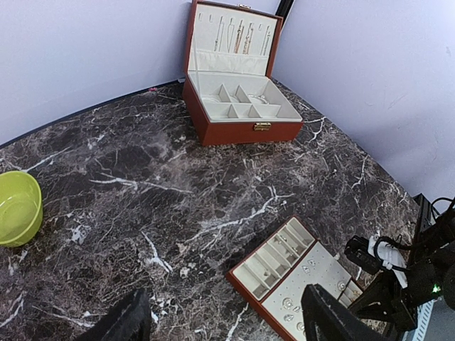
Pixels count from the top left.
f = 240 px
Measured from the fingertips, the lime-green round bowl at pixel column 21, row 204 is 351 millimeters away.
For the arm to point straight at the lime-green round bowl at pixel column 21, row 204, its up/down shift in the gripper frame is 69 millimeters down.
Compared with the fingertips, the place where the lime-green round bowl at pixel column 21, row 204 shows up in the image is higher.
